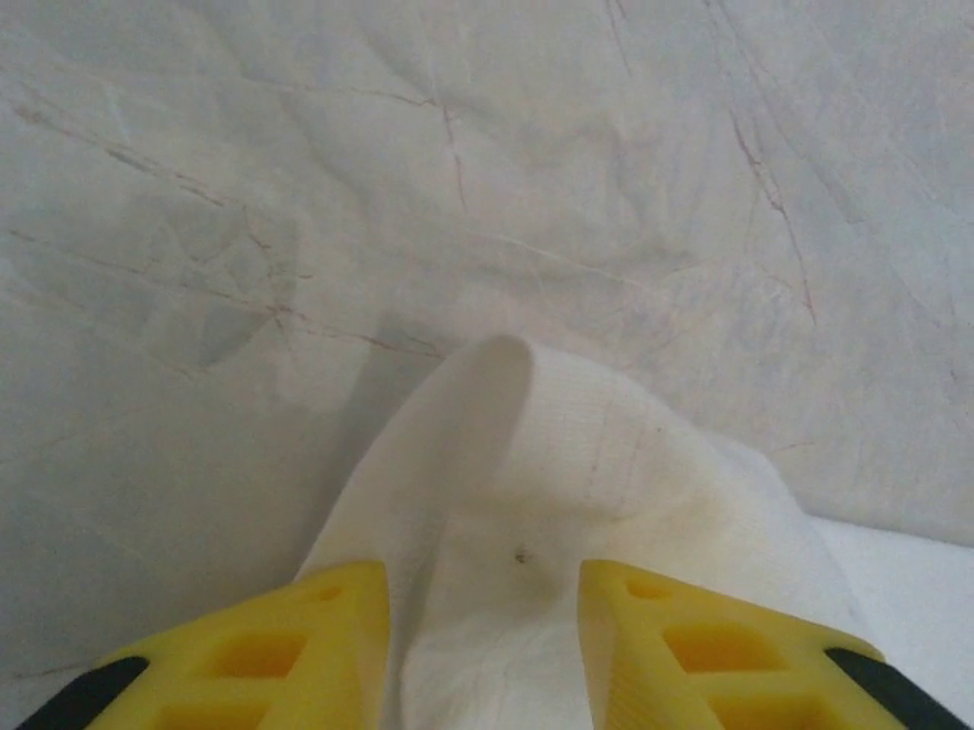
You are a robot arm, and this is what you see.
tip-to-cloth at 528,463 offset - Right: 0.3 in; up: 0.5 in; forward: 0.6 in.
